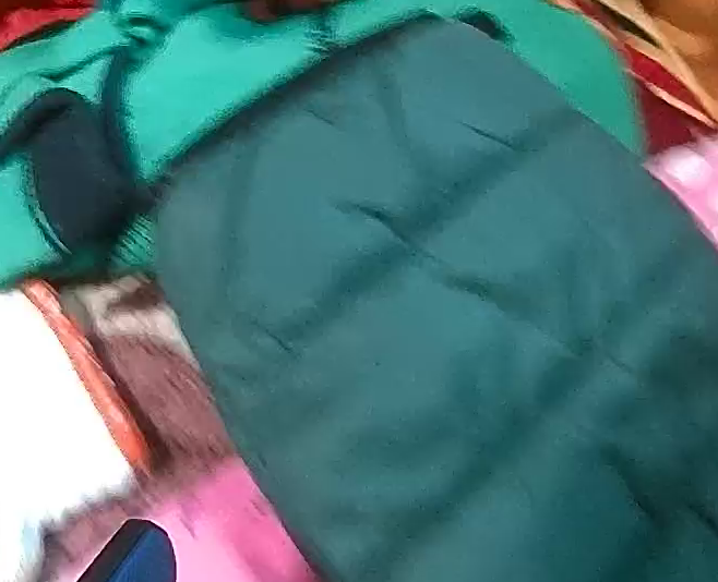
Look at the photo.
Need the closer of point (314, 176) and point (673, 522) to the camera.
Point (673, 522) is closer to the camera.
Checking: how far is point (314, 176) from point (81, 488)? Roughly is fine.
Straight line: 10cm.
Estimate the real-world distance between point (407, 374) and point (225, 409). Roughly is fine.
About 4cm apart.
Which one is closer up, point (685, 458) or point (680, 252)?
Looks like point (685, 458).
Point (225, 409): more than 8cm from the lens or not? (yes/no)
yes
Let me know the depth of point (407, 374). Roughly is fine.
Looks like 14cm.
